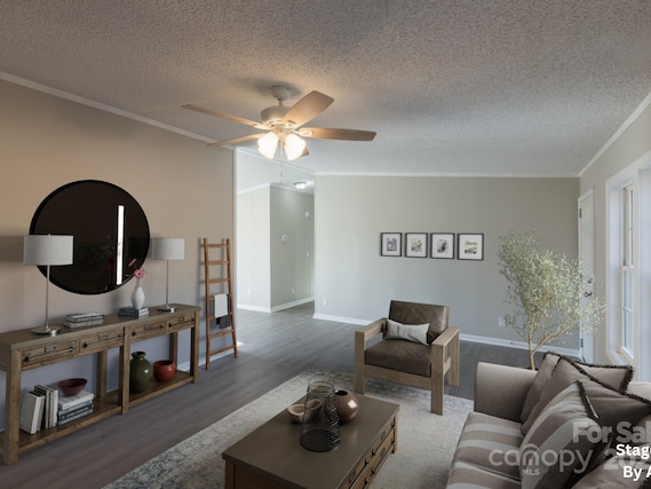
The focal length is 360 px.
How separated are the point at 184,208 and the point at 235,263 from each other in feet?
3.55

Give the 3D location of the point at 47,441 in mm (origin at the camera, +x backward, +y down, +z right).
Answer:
(-2550, 1389, -1962)

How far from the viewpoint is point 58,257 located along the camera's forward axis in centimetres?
262

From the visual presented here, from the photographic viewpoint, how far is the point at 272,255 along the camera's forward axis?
7.66 m

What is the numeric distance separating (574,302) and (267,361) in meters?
3.29

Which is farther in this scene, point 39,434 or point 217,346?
point 217,346

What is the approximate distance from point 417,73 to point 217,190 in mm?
2921

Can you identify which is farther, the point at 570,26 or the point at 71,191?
the point at 71,191

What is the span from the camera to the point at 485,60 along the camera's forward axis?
2.12 metres

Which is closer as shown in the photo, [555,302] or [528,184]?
[555,302]

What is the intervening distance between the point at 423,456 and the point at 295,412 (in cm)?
103

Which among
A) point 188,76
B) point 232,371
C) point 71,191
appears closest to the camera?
point 188,76

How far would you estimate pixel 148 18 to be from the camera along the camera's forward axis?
1831 millimetres

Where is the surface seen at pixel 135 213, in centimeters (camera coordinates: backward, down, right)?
(-357, -30, -187)

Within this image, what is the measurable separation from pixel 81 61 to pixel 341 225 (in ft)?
15.3

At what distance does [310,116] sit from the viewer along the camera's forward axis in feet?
7.71

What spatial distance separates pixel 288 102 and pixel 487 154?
8.51 ft

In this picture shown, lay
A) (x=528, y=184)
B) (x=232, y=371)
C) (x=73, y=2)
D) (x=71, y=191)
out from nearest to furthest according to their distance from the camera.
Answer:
(x=73, y=2) < (x=71, y=191) < (x=232, y=371) < (x=528, y=184)

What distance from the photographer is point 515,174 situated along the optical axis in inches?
205

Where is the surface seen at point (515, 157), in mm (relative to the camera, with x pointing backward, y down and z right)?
(-4320, -1037, 2266)

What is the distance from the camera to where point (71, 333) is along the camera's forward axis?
2.69 meters

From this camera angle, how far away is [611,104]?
8.72 feet

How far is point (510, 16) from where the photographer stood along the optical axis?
170 cm
